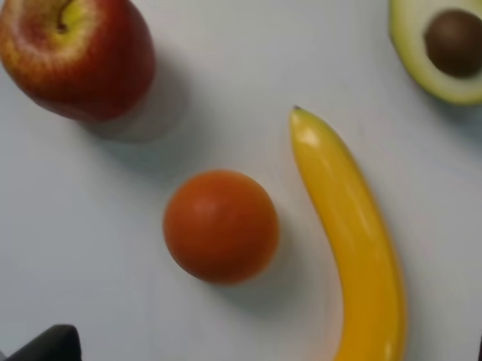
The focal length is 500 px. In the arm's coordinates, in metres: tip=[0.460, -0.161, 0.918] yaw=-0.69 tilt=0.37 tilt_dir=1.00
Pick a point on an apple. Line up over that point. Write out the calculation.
Apple: pixel (79, 56)
Spot straight below the gripper: (287, 244)
Error right in the picture ≈ -0.104 m
Error up in the picture ≈ 0.102 m
Picture right, in the arm's axes = (cos(yaw), sin(yaw)) = (cos(-0.69), sin(-0.69)) = (0.771, -0.637)
Picture up, in the arm's axes = (-sin(yaw), cos(yaw)) = (0.637, 0.771)
Move = error right · picture right + error up · picture up = -0.104 · (0.771, -0.637) + 0.102 · (0.637, 0.771) = (-0.015, 0.145) m
Target = tip + move = (0.460, -0.161) + (-0.015, 0.145) = (0.445, -0.016) m
Distance to move = √((-0.015)² + 0.145²) = 0.146 m
Lined up before the move (within 0.02 m)? 0.146 ≥ 0.02, so no
